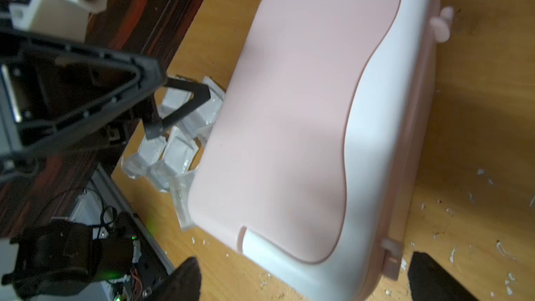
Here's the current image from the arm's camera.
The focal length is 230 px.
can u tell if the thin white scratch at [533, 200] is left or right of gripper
Right

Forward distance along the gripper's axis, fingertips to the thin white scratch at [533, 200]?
10 cm

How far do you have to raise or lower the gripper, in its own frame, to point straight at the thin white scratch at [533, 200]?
5 cm down

